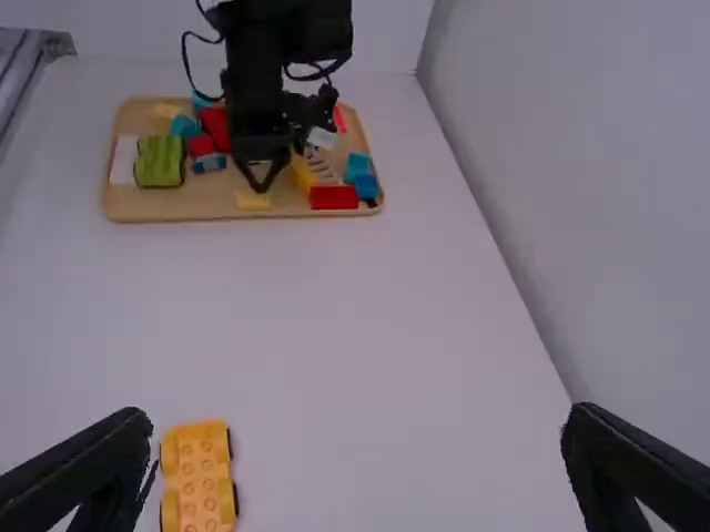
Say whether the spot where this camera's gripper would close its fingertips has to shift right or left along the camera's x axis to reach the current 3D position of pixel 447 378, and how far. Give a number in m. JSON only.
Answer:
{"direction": "right", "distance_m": 0.102}

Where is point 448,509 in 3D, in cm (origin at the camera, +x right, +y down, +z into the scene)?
(8.7, 22.5, 40.7)

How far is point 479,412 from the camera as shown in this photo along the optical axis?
0.47 meters

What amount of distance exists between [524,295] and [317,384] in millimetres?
328

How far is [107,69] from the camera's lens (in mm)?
737

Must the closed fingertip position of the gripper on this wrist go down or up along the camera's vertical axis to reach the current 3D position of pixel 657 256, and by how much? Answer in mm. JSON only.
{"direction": "up", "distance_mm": 49}

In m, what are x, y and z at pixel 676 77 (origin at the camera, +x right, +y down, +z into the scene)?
(0.291, -0.177, 0.392)

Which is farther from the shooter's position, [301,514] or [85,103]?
[85,103]

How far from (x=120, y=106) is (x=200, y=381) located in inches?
19.06

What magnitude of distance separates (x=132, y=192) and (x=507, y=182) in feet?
1.72

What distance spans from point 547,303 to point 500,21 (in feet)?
1.37

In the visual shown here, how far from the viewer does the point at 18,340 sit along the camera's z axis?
435 millimetres

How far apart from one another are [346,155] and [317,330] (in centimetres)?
32.1

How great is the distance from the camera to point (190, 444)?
1.253 feet

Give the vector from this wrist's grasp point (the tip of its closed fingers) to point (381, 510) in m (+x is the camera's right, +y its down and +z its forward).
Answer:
(0.022, 0.185, 0.302)

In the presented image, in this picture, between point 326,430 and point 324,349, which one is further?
point 324,349

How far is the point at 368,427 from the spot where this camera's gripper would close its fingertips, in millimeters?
369

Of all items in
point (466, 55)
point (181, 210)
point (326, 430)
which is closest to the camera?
point (326, 430)

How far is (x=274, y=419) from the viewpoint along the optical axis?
0.43m

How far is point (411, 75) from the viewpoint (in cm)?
89.5

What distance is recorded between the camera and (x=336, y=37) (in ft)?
1.44

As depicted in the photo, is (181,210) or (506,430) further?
(181,210)

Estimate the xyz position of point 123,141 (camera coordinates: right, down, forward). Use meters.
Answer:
(-0.335, -0.187, 0.622)

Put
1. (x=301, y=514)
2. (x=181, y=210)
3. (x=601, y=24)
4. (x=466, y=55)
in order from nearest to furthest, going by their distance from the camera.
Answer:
(x=301, y=514)
(x=601, y=24)
(x=181, y=210)
(x=466, y=55)

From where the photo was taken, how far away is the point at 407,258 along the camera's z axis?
1.931 ft

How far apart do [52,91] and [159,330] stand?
1.591 feet

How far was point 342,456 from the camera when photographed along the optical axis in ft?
1.38
